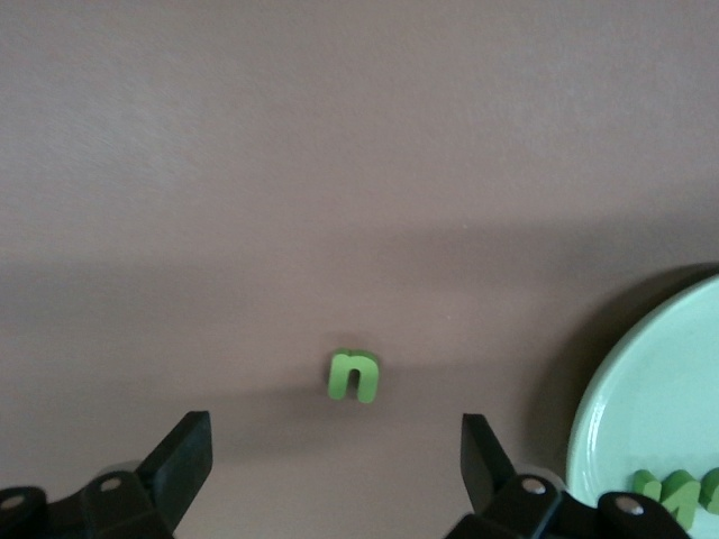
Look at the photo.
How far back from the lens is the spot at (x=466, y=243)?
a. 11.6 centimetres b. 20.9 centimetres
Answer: b
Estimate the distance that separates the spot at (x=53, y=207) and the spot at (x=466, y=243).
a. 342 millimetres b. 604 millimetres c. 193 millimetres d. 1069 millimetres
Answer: c
